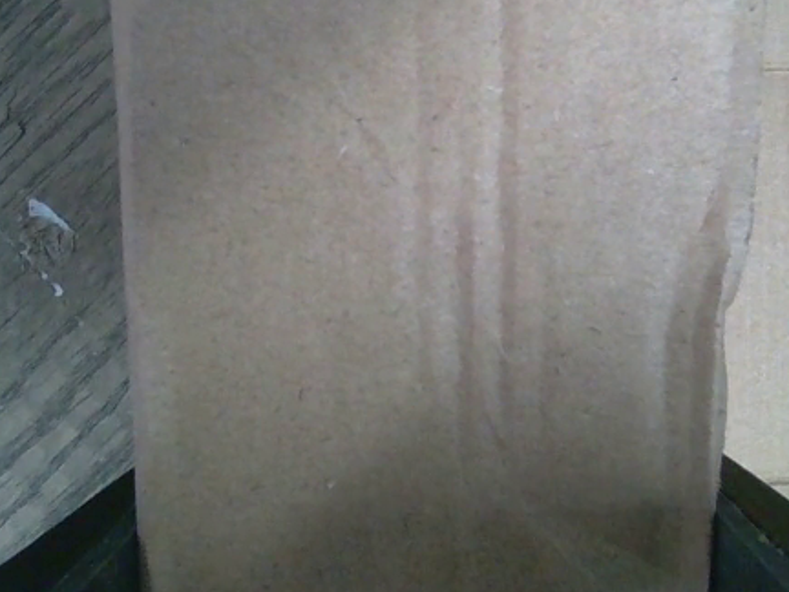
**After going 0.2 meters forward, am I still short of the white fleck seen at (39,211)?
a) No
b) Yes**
a)

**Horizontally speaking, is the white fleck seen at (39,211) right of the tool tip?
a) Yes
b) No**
b)

